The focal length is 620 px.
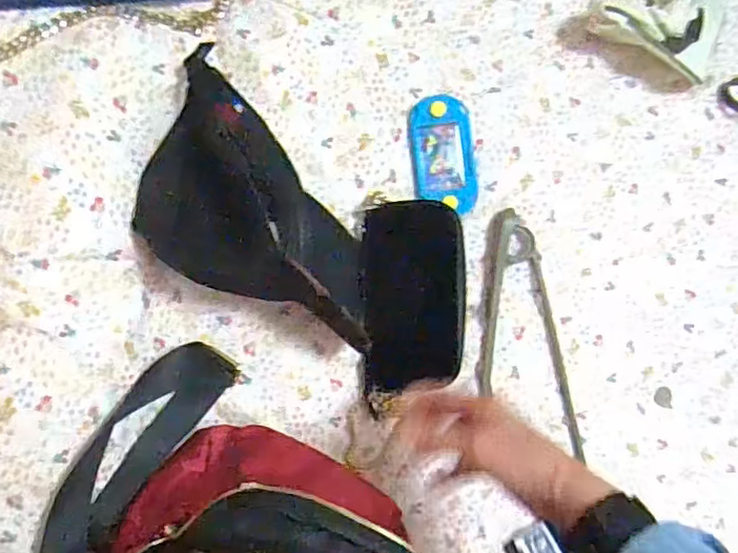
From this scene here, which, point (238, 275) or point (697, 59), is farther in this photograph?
point (697, 59)

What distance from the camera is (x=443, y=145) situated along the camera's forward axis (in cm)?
65.8

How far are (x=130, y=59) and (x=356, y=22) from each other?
233 mm

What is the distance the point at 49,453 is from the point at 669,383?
645mm

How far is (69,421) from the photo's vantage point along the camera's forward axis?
54.0 cm

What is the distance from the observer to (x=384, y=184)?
2.146 ft

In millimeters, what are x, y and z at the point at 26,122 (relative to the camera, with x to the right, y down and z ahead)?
(-292, -132, 526)

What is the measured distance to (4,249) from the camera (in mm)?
522

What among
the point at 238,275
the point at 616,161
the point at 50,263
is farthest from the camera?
the point at 616,161

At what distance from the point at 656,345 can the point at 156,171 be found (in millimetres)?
573

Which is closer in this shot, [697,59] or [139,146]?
[139,146]

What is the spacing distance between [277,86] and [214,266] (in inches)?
7.58

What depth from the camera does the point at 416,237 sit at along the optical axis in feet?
2.121

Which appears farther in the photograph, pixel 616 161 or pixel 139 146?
pixel 616 161

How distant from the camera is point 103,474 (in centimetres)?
56.7

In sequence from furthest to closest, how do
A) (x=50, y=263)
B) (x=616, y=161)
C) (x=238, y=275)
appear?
(x=616, y=161) > (x=238, y=275) > (x=50, y=263)

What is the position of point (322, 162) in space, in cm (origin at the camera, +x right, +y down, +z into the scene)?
(-4.8, -11.8, 63.8)

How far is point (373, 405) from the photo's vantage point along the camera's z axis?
25.53 inches

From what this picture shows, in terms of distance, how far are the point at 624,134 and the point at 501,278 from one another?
218 mm

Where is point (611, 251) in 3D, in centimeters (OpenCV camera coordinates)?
(27.1, -2.8, 68.8)

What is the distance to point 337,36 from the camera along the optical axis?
0.647m

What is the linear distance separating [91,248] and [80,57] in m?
0.169

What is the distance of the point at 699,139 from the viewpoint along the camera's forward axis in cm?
71.1
